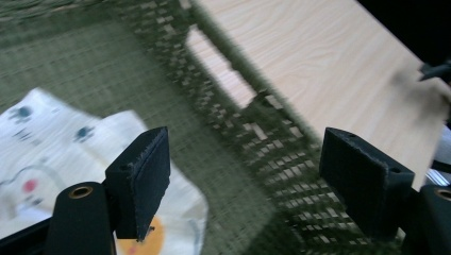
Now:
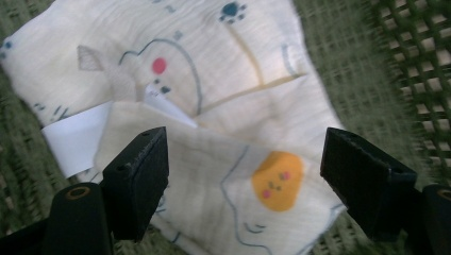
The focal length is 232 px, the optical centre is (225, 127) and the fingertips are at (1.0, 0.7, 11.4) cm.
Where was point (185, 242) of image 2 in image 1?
out of view
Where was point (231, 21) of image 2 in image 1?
[83, 140]
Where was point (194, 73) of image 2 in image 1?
[57, 184]
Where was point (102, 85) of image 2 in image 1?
out of view
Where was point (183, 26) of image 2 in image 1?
[47, 152]
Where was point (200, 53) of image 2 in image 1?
[63, 167]
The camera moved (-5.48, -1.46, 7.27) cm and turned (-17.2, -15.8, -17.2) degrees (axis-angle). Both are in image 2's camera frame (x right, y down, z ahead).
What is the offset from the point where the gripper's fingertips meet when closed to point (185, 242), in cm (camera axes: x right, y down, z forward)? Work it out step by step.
Match in image 1: out of view, so can't triangulate
Estimated depth ≈ 14.5 cm
Right of the camera = (x − centre x) × depth ÷ focal length = (185 − 225) × 14.5 ÷ 232 = -2.5 cm
Down from the camera = (y − centre y) × depth ÷ focal length = (242 − 127) × 14.5 ÷ 232 = 7.2 cm
From the fingertips = (right, down, depth) − fingertips = (-2.5, 7.2, 14.5) − (1.0, 0.7, 11.4) = (-3.5, 6.5, 3.1) cm
Between the fingers? no
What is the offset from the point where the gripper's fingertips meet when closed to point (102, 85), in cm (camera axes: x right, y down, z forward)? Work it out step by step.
Match in image 1: out of view, so can't triangulate
Estimated depth ≈ 14.6 cm
Right of the camera = (x − centre x) × depth ÷ focal length = (102 − 225) × 14.6 ÷ 232 = -7.7 cm
Down from the camera = (y − centre y) × depth ÷ focal length = (85 − 127) × 14.6 ÷ 232 = -2.6 cm
From the fingertips = (right, down, depth) − fingertips = (-7.7, -2.6, 14.6) − (1.0, 0.7, 11.4) = (-8.7, -3.3, 3.2) cm
Between the fingers? no
